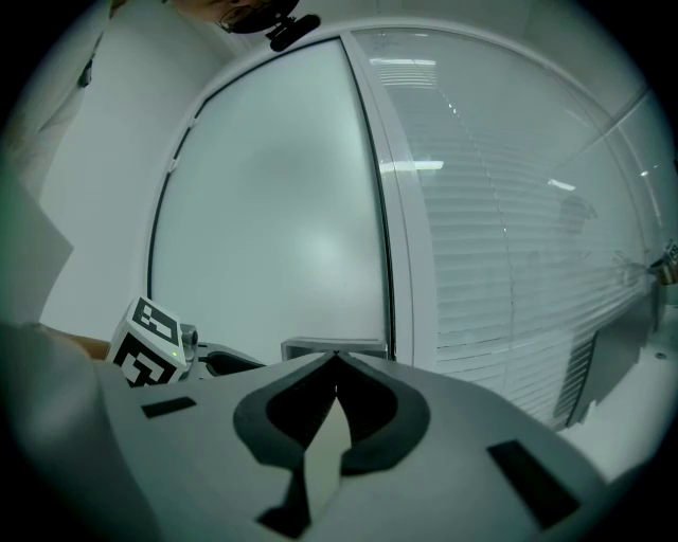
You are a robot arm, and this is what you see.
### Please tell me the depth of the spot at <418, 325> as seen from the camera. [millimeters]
192 millimeters.

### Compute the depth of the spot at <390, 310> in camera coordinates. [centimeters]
22.9 centimeters.

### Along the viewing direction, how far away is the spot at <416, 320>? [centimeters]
19.4 centimeters.

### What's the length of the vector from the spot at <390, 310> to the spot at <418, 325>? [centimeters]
4.8 centimeters.

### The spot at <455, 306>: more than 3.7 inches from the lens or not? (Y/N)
Y.

